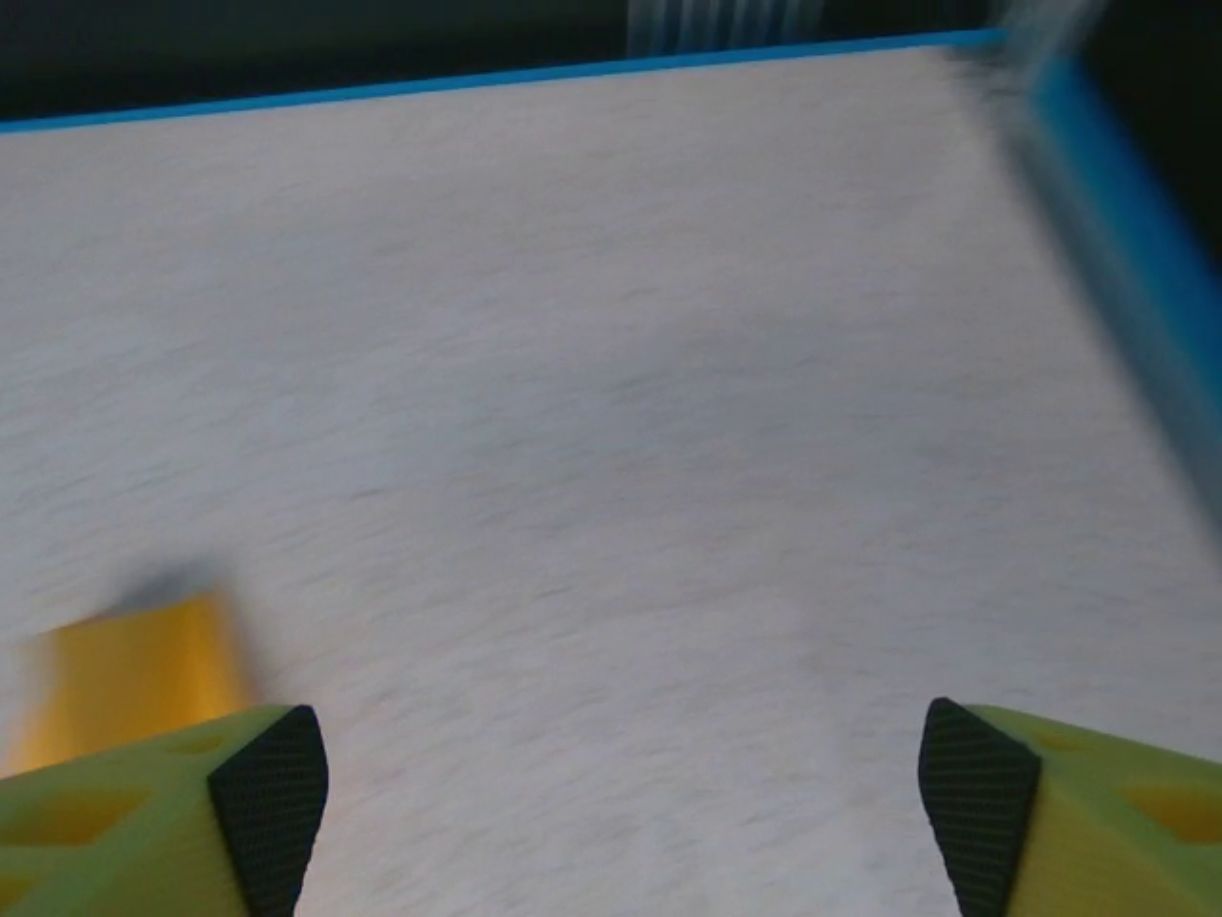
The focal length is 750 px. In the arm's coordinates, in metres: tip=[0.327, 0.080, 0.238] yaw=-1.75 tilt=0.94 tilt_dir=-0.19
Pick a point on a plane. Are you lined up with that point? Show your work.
Plane: pixel (134, 669)
Where the gripper would land if lowered vertically: (617, 818)
Offset right in the picture ≈ -0.195 m
Offset up in the picture ≈ 0.054 m
Picture right, in the arm's axes = (cos(yaw), sin(yaw)) = (cos(-1.75), sin(-1.75)) = (-0.178, -0.984)
Picture up, in the arm's axes = (-sin(yaw), cos(yaw)) = (0.984, -0.178)
Move = offset right × picture right + offset up × picture up = -0.195 × (-0.178, -0.984) + 0.054 × (0.984, -0.178) = (0.088, 0.182) m
New position = tip + move = (0.327, 0.080) + (0.088, 0.182) = (0.415, 0.262) m
Distance to move = √(0.088² + 0.182²) = 0.202 m
Lined up (within 0.02 m)? 0.202 ≥ 0.02, so no
